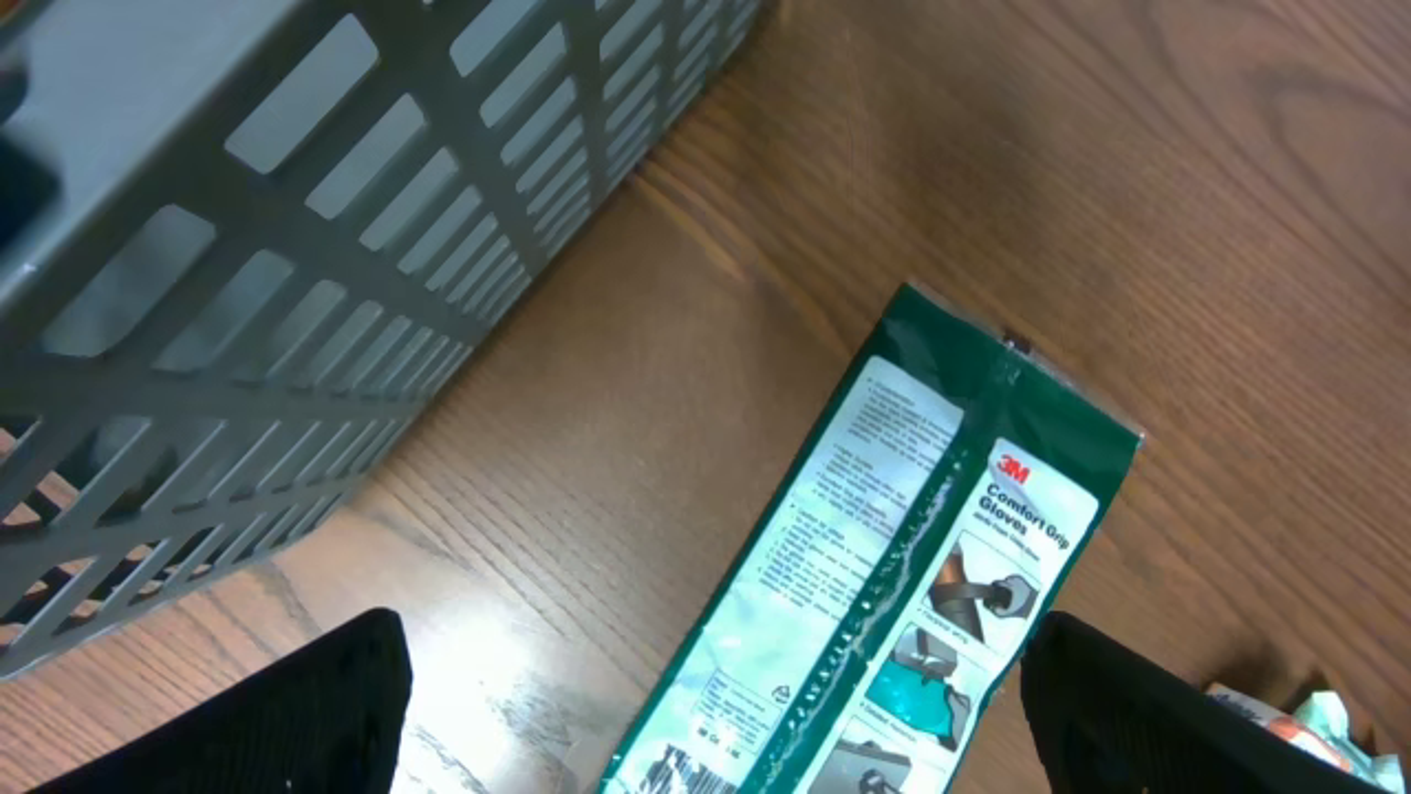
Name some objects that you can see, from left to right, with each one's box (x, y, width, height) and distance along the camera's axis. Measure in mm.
gray plastic basket: [0, 0, 756, 675]; 126 mm
green glove package: [600, 287, 540, 507]; 332 mm

